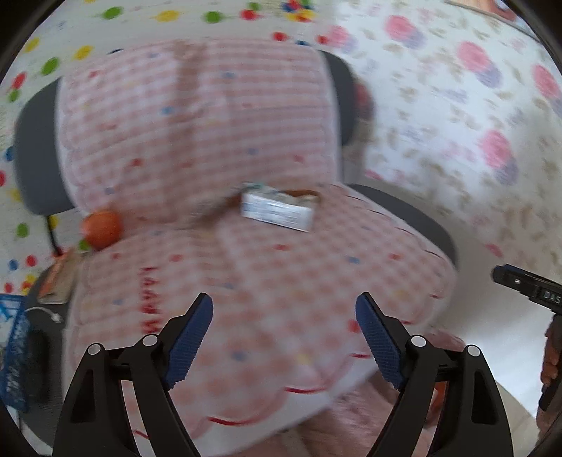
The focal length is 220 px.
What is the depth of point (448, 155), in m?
0.46
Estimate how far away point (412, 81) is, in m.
0.43
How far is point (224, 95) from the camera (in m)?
0.31
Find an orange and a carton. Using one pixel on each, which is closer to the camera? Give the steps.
Orange: at (101, 229), depth ≈ 27.3 cm
Carton: at (277, 209), depth ≈ 33.4 cm
Depths: 27.3 < 33.4
Closer: orange
